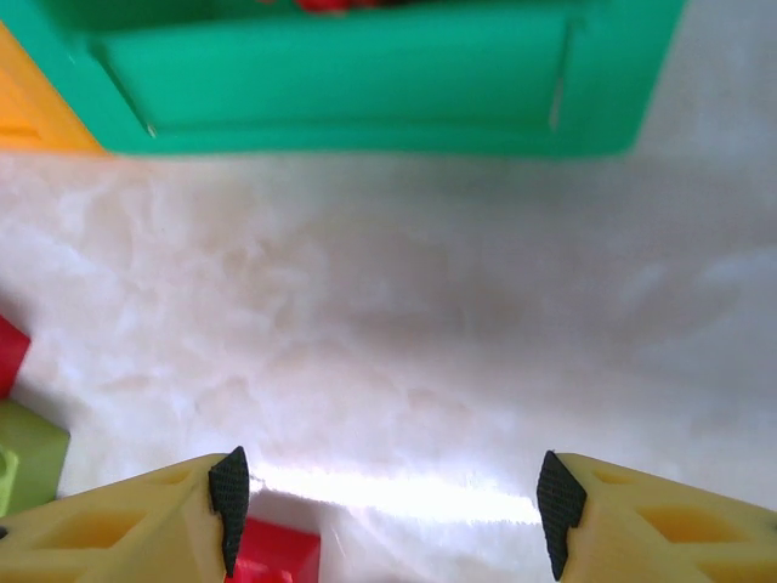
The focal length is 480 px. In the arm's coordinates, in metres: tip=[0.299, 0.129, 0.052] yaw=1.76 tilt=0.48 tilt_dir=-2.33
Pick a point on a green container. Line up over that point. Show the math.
Green container: at (529, 78)
Where the gripper would land: (435, 413)
Error right in the picture ≈ 0.025 m
Error up in the picture ≈ 0.075 m
Picture right, in the arm's axes = (cos(yaw), sin(yaw)) = (cos(1.76), sin(1.76)) = (-0.188, 0.982)
Picture up, in the arm's axes = (-sin(yaw), cos(yaw)) = (-0.982, -0.188)
Move = error right × picture right + error up × picture up = 0.025 × (-0.188, 0.982) + 0.075 × (-0.982, -0.188) = (-0.078, 0.010) m
Goal = tip + move = (0.299, 0.129) + (-0.078, 0.010) = (0.221, 0.139) m
Distance to move = √((-0.078)² + 0.010²) = 0.079 m
Lined up before the move (within 0.02 m)? 0.079 ≥ 0.02, so no
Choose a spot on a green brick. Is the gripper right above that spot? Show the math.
Green brick: at (33, 446)
Where the gripper would land: (435, 413)
Error right in the picture ≈ -0.135 m
Error up in the picture ≈ -0.019 m
Picture right, in the arm's axes = (cos(yaw), sin(yaw)) = (cos(1.76), sin(1.76)) = (-0.188, 0.982)
Picture up, in the arm's axes = (-sin(yaw), cos(yaw)) = (-0.982, -0.188)
Move = error right × picture right + error up × picture up = -0.135 × (-0.188, 0.982) + (-0.019) × (-0.982, -0.188) = (0.044, -0.129) m
Goal = tip + move = (0.299, 0.129) + (0.044, -0.129) = (0.343, 0.000) m
Distance to move = √(0.044² + (-0.129)²) = 0.136 m
Lined up (within 0.02 m)? 0.136 ≥ 0.02, so no
